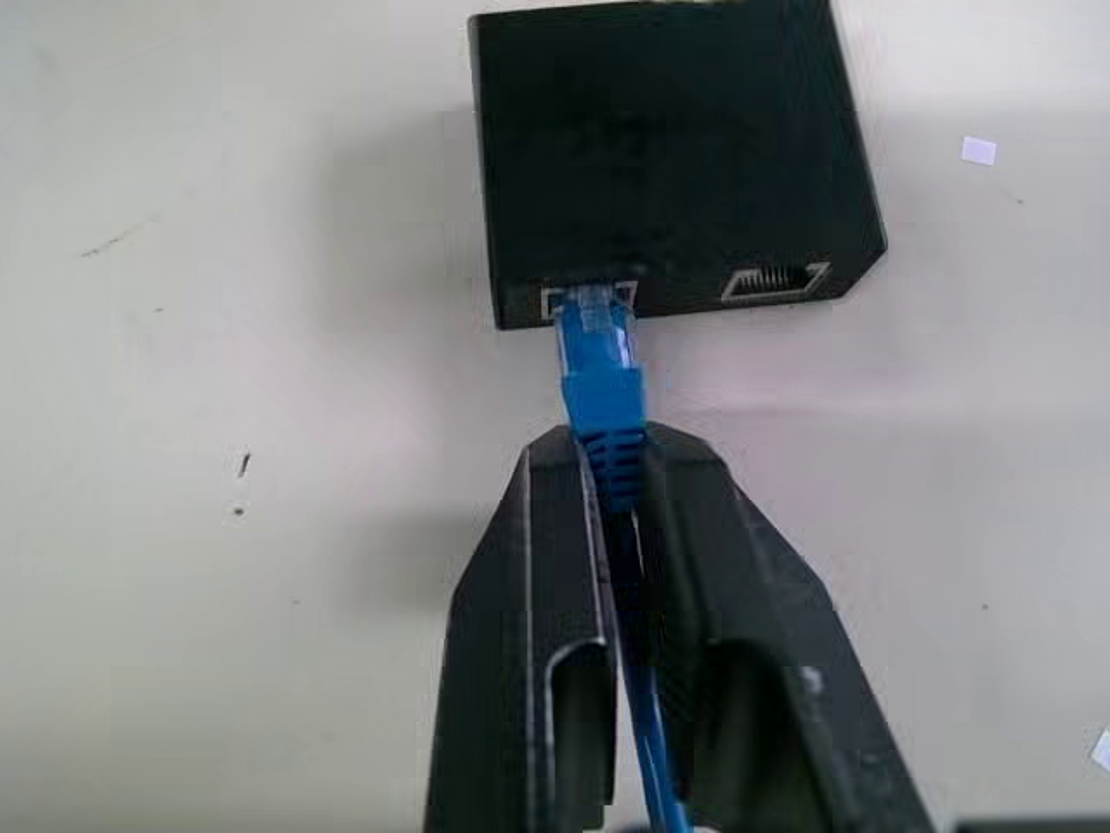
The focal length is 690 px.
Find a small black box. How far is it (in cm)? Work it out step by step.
Pixel: (672, 146)
Edge pixels: (483, 172), (860, 139)
Size in the image = √((860 − 483)² + (172 − 139)²) = 378 px
True size ≈ 5.5 cm
Distance from the camera = focal length × true size ÷ size in the image = 690 × 5.5 ÷ 378 = 10.0 cm
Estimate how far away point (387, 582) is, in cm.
10.7
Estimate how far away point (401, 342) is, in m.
0.12
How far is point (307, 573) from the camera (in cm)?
10.8
